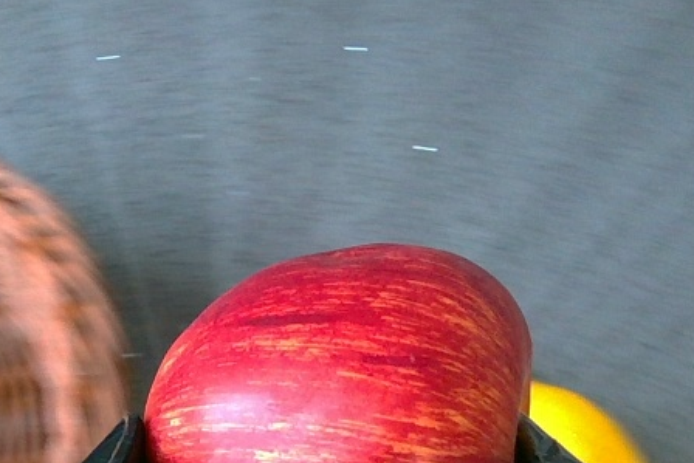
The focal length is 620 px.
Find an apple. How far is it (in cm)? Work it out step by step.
Pixel: (335, 406)
Endpoints: (148, 450), (512, 457)
Span in pixels = √((512 - 148)² + (457 - 450)²) = 364 px
Physical span ≈ 4.9 cm
Depth = focal length × physical span / span in pixels = 620 × 4.9 / 364 = 8.3 cm
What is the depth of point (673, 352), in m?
0.277
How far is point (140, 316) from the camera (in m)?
0.271
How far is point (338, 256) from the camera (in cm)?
10.3
